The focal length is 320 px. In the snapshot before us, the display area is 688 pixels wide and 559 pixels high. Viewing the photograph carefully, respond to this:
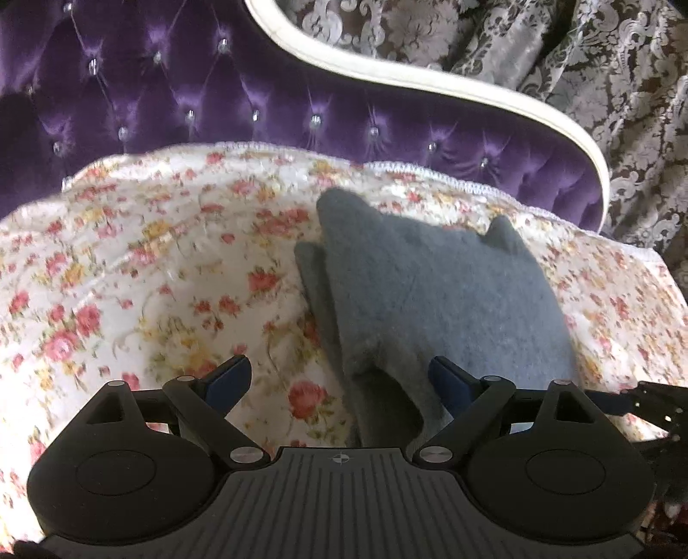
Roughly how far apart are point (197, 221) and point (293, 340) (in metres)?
0.155

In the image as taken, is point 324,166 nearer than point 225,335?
No

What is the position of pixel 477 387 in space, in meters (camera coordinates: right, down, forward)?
(0.048, 0.034, 0.100)

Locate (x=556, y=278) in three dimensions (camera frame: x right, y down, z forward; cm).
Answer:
(28.6, -1.2, 35.4)

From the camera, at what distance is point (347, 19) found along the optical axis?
1.261 feet

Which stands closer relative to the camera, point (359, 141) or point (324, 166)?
point (324, 166)

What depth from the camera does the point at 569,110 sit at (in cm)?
45.3

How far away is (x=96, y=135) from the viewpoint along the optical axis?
0.329 m

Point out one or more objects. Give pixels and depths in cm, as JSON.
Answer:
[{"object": "floral bedspread", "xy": [129, 267], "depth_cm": 21.7}]

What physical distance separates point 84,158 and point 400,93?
498mm

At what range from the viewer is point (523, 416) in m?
0.083

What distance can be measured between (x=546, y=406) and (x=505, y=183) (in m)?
0.541

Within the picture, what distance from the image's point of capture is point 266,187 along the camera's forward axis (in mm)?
344

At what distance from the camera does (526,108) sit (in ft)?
1.445

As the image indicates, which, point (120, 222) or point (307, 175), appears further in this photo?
point (307, 175)

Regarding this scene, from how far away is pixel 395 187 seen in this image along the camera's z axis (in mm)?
395

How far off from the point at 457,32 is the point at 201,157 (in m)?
0.451

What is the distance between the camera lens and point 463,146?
0.468 meters
